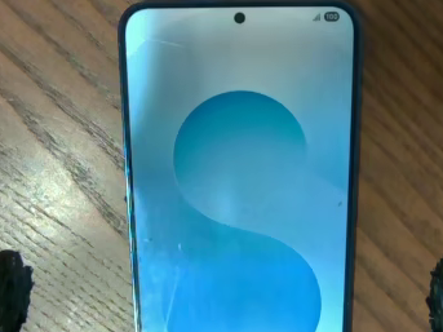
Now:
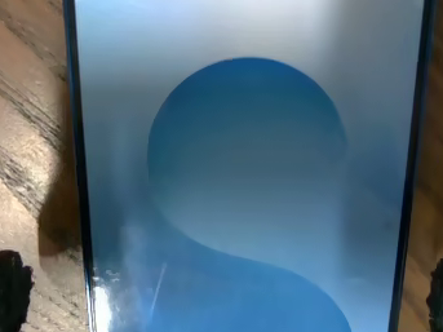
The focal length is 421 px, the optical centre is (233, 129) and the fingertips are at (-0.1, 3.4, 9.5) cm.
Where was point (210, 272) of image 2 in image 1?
[215, 238]
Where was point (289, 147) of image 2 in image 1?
[268, 150]
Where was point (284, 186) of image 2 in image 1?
[265, 177]
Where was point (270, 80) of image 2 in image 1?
[254, 105]
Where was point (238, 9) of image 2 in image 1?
[232, 60]
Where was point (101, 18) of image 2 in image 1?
[144, 68]
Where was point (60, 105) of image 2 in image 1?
[113, 124]
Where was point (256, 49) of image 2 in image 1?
[245, 85]
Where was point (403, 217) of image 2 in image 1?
[349, 198]
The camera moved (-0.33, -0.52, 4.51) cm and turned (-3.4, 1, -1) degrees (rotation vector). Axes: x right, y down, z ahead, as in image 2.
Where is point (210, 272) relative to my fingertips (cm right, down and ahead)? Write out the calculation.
Same point in image 1: (215, 238)
Lens distortion: small
With the camera's turn undone = (215, 238) rotated by (3.4, -1, 1) degrees = (206, 211)
Disparity in y = 211 − 272 = -61 px
Pixels from centre = 211 − 129 = 82 px
Depth = (focal length × move down − pixels from centre × move ahead) ÷ disparity = (421 × (-0.52) − 82 × 4.51) ÷ (-61) = (-218.92 − 369.82) ÷ (-61) = -588.74 ÷ (-61) = 9.7 cm
Right of the camera = (x − centre x) × depth ÷ focal length = (210 − 233) × 9.7 ÷ 421 = -0.5 cm
Down from the camera = (y − centre y) × depth ÷ focal length = (272 − 129) × 9.7 ÷ 421 = 3.3 cm
Offset = (right, down, depth) − fingertips = (-0.5, 3.3, 9.7) − (-0.1, 3.4, 9.5) = (-0.4, -0.1, 0.2) cm
Between the fingers? yes
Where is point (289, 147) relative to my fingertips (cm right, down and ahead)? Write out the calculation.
Same point in image 1: (268, 150)
Lens distortion: small
With the camera's turn undone = (268, 150) rotated by (3.4, -1, 1) degrees = (260, 126)
Disparity in x = 260 − 289 = -29 px
Pixels from centre = 260 − 233 = 27 px
Depth = (focal length × move right − pixels from centre × move ahead) ÷ disparity = (421 × (-0.33) − 27 × 4.51) ÷ (-29) = (-138.93 − 121.77) ÷ (-29) = -260.7 ÷ (-29) = 9.0 cm
Right of the camera = (x − centre x) × depth ÷ focal length = (289 − 233) × 9.0 ÷ 421 = 1.2 cm
Down from the camera = (y − centre y) × depth ÷ focal length = (147 − 129) × 9.0 ÷ 421 = 0.4 cm
Offset = (right, down, depth) − fingertips = (1.2, 0.4, 9.0) − (-0.1, 3.4, 9.5) = (1.3, -3.0, -0.5) cm
Between the fingers? no
